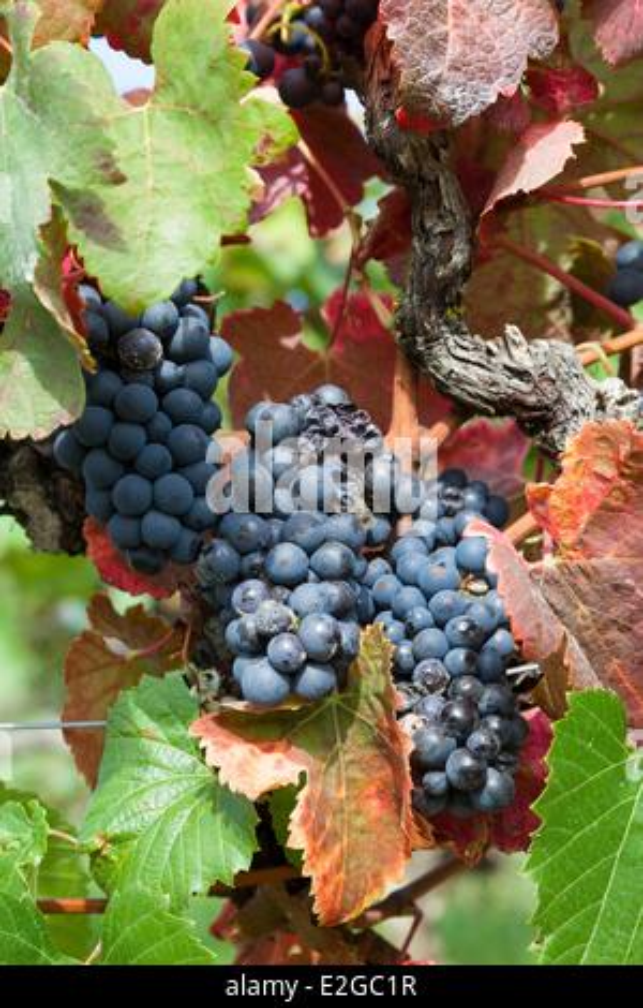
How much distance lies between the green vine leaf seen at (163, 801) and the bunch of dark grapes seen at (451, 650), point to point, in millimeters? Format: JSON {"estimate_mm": 141}
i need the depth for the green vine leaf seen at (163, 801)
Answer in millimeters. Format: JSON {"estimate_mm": 999}
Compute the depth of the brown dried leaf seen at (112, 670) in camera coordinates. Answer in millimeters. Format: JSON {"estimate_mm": 1127}
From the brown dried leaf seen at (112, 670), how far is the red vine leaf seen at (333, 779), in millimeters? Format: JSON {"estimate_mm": 202}
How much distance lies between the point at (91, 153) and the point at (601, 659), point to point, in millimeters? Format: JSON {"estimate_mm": 283}
